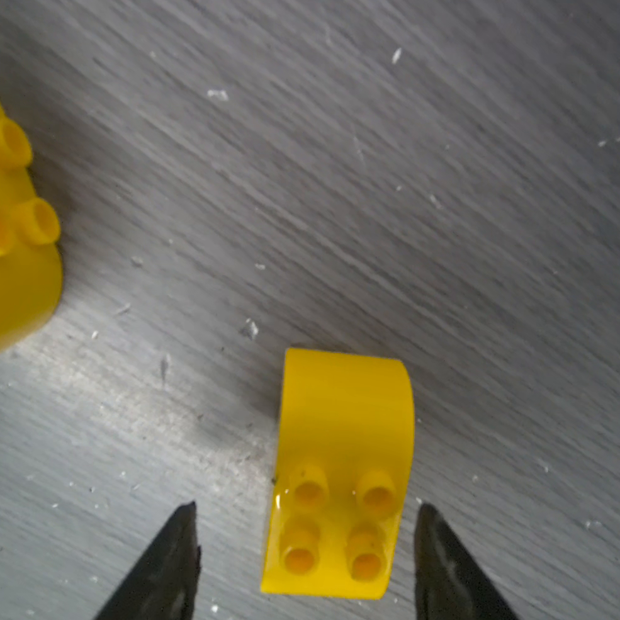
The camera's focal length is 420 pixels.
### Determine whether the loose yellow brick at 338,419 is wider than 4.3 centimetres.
nope

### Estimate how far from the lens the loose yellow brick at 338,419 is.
9.7 centimetres

